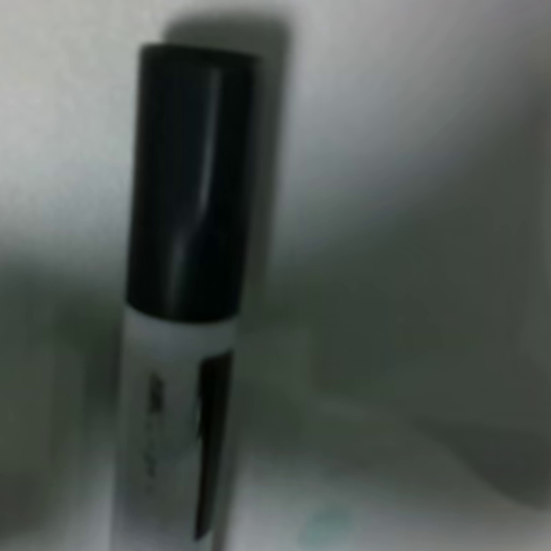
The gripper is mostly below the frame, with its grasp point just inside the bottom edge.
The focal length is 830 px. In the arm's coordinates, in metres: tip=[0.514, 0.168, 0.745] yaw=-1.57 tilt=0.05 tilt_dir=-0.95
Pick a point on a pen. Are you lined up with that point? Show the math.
Pen: pixel (195, 90)
Where the gripper would land: (247, 530)
Offset right in the picture ≈ -0.007 m
Offset up in the picture ≈ 0.065 m
Picture right, in the arm's axes = (cos(yaw), sin(yaw)) = (cos(-1.57), sin(-1.57)) = (0.001, -1.000)
Picture up, in the arm's axes = (-sin(yaw), cos(yaw)) = (1.000, 0.001)
Move = offset right × picture right + offset up × picture up = -0.007 × (0.001, -1.000) + 0.065 × (1.000, 0.001) = (0.065, 0.007) m
New position = tip + move = (0.514, 0.168) + (0.065, 0.007) = (0.579, 0.175) m
Length of the move = √(0.065² + 0.007²) = 0.065 m
Lined up (within 0.02 m)? 0.065 ≥ 0.02, so no
